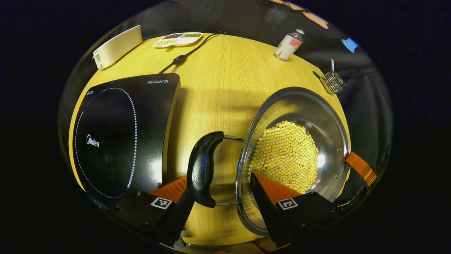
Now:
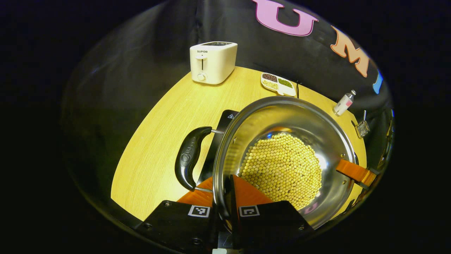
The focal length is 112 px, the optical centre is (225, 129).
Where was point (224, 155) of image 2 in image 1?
moved
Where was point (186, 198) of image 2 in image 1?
on the gripper
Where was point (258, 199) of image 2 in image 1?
on the gripper
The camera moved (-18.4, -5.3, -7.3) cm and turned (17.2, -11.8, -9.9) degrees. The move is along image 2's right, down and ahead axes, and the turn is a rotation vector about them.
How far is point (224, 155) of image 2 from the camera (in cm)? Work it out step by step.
Same point in image 1: it moved, so can't triangulate
Estimated depth: about 11.0 cm
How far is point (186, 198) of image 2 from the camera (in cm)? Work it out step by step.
Same point in image 1: it moves with the camera, so can't triangulate
Estimated depth: about 7.9 cm
